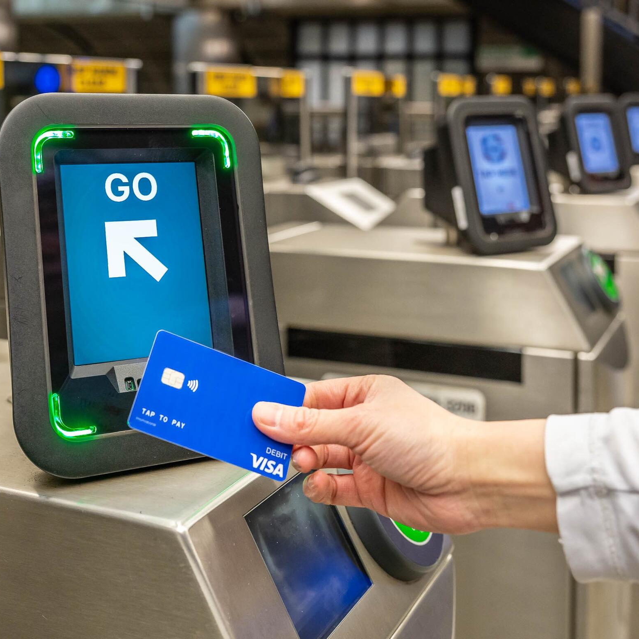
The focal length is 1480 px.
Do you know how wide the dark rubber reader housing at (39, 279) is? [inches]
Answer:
6.1 in
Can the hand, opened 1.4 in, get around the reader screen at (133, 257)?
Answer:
nope
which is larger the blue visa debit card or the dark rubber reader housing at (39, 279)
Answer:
the dark rubber reader housing
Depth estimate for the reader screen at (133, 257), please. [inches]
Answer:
33.5 in
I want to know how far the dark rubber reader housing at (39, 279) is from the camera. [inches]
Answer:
31.7 in
